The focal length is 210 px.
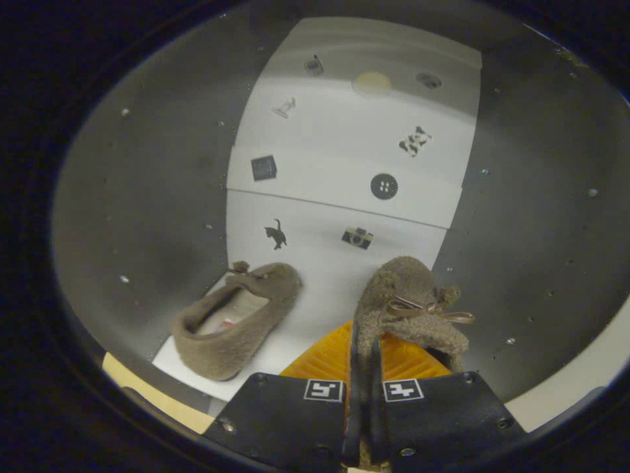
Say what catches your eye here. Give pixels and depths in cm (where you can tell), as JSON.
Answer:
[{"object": "long white paper sheet", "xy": [354, 171], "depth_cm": 28.2}, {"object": "small grey-brown fuzzy shoe", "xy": [408, 299]}]

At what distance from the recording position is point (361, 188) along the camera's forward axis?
0.287 meters

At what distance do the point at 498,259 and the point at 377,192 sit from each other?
18.7 cm

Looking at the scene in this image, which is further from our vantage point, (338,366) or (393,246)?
(393,246)

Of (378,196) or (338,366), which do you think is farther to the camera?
(378,196)

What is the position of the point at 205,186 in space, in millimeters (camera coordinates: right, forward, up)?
(-149, 255, 76)

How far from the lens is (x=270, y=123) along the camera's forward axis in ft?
0.901

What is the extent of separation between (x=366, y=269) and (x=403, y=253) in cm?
6.5

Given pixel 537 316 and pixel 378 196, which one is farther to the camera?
pixel 378 196

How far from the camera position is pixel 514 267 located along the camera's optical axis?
0.130 meters

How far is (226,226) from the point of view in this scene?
0.337 metres

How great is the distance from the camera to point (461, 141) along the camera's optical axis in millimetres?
238

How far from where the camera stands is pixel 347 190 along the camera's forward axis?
0.292 metres

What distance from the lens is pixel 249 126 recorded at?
278mm

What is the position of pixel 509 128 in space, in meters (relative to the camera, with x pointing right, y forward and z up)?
(0.217, 0.142, 0.157)

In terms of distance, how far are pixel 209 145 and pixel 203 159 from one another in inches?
0.89

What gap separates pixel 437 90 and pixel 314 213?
299 mm

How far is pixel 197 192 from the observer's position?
24.0cm
